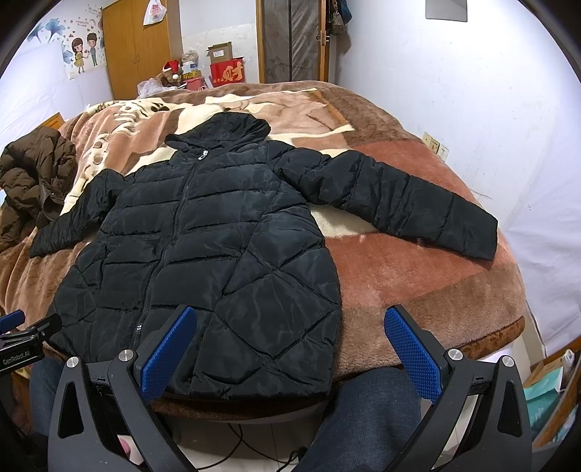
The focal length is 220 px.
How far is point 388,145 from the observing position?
501 mm

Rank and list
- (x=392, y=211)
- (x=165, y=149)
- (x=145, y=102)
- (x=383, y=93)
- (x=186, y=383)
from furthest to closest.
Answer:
(x=383, y=93), (x=145, y=102), (x=165, y=149), (x=392, y=211), (x=186, y=383)

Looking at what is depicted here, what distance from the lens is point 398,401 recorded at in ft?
0.542

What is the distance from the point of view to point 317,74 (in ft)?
8.609

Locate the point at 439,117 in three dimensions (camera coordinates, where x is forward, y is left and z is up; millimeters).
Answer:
(987, -937, 782)

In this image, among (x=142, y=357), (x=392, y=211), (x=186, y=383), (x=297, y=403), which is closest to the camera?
(x=142, y=357)

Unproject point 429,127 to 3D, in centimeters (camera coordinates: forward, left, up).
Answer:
(112.1, -93.7, 76.6)

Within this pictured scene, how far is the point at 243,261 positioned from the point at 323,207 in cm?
20.0

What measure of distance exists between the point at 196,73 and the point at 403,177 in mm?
2828

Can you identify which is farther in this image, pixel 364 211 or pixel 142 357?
pixel 364 211

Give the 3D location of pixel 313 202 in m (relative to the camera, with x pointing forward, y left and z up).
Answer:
(0.403, -0.046, 0.075)

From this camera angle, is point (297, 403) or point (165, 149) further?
point (165, 149)

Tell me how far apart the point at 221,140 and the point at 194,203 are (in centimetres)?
33.6

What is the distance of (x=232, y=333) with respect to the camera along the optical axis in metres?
0.223

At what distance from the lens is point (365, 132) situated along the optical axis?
588mm

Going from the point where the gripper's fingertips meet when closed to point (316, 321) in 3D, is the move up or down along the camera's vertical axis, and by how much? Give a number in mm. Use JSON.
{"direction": "down", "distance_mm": 49}

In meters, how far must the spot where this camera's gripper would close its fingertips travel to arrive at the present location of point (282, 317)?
0.114

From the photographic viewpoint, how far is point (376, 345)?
0.232 m

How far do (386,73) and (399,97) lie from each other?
298 mm

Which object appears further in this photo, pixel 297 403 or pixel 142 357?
pixel 297 403

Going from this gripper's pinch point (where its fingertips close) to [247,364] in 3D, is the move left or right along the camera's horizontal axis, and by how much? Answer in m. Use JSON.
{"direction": "left", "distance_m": 0.043}

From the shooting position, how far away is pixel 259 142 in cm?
50.8

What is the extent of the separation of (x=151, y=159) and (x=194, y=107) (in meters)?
0.353

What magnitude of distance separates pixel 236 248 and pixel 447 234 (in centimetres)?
34.3

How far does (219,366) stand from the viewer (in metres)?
0.194

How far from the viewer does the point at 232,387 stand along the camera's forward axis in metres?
0.180

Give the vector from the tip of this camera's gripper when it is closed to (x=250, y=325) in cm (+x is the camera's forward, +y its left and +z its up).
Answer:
(9.9, 4.2, -5.3)
